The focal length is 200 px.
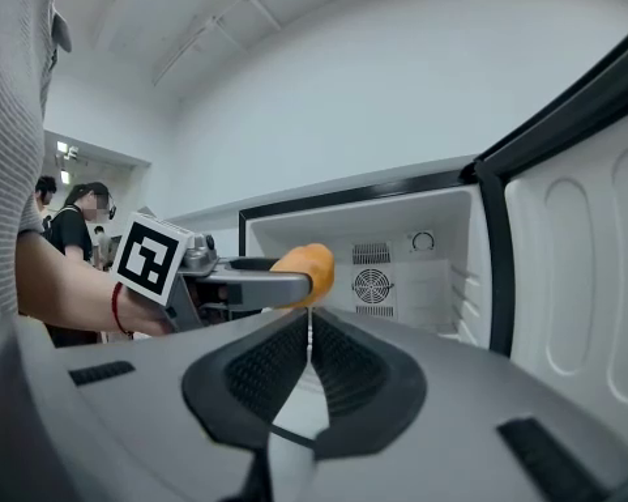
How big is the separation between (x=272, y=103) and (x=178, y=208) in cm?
135.0

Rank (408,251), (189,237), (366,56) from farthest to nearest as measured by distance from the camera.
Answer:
(366,56), (408,251), (189,237)

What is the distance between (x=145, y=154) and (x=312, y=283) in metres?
2.590

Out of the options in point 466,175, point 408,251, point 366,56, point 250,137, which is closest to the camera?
point 466,175

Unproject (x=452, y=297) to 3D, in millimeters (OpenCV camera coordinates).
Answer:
(289, 106, 375)

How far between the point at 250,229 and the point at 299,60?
4.865 feet

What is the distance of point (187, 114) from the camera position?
1.727 meters

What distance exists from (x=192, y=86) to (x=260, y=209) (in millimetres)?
2738

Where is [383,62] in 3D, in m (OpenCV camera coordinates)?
(0.419, -1.057, 0.787)

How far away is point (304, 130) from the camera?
3.380 ft

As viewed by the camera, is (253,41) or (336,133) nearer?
(336,133)

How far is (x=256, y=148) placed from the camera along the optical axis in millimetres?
1200

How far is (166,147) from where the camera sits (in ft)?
5.946

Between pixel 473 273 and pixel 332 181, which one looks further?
pixel 332 181

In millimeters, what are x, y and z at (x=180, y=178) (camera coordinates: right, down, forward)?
(-1367, -695, 1680)

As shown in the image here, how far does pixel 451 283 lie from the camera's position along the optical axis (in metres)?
0.382

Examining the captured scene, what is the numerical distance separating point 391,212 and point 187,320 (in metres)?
0.287

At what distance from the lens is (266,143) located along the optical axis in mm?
1158

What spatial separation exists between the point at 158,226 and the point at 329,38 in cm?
168.2

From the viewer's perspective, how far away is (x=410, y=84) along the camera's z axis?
2.447 ft

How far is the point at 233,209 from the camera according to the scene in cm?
139.6

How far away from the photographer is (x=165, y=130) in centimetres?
176.4

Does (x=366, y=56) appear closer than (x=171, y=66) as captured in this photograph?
Yes
